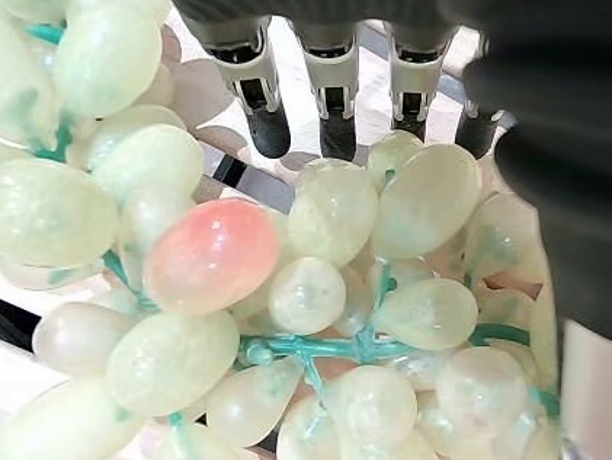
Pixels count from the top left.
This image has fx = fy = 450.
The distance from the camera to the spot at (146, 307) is 5.3 inches.
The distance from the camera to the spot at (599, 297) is 2.2 inches.
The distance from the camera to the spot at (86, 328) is 5.3 inches.
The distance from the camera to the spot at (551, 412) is 4.2 inches.
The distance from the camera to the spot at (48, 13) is 6.0 inches.
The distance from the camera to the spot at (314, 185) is 5.3 inches.
